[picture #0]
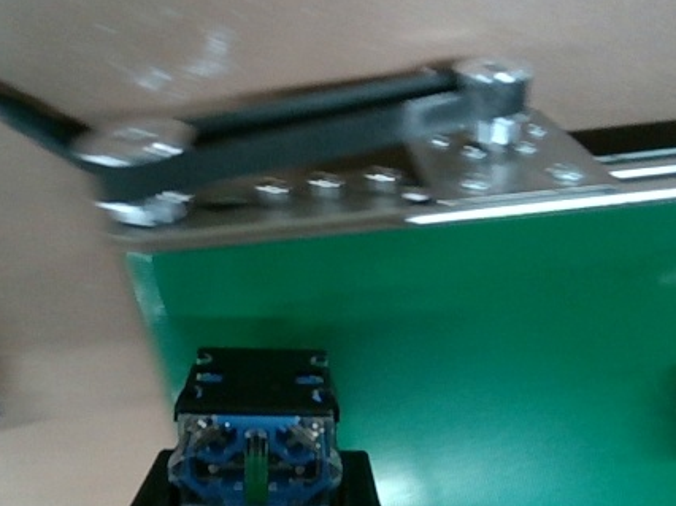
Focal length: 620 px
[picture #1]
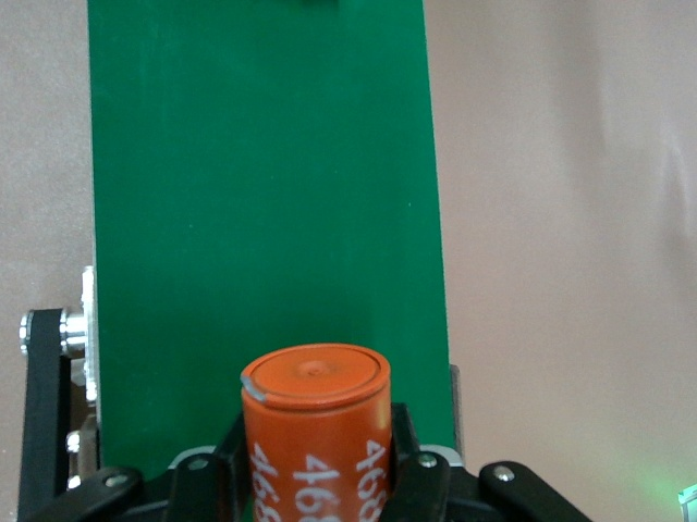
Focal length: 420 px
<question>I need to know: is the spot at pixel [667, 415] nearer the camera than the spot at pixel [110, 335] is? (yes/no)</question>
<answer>No</answer>
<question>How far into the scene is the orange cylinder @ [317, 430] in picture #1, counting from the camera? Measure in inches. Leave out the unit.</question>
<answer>4.2</answer>
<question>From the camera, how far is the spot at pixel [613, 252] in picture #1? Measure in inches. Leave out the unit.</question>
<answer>15.2</answer>
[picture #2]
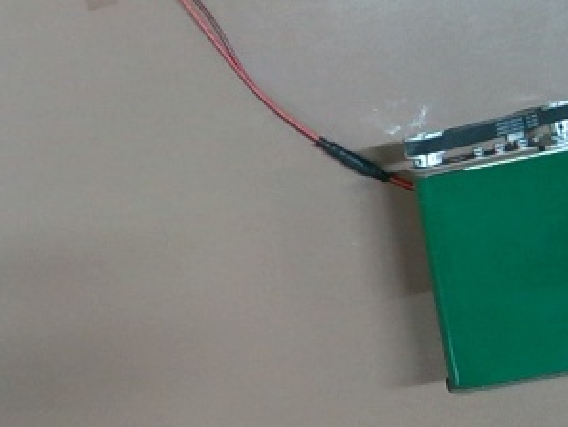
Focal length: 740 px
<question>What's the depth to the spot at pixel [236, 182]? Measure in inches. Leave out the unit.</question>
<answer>22.4</answer>
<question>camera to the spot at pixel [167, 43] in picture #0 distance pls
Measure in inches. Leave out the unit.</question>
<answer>7.8</answer>
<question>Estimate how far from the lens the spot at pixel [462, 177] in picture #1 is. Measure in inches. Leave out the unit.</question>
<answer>12.4</answer>
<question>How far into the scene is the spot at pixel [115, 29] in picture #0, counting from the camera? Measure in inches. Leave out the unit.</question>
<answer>7.6</answer>
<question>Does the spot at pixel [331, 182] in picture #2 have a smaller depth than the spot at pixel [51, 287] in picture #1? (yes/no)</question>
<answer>No</answer>
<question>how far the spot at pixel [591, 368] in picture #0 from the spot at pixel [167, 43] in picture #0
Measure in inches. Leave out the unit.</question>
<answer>6.6</answer>
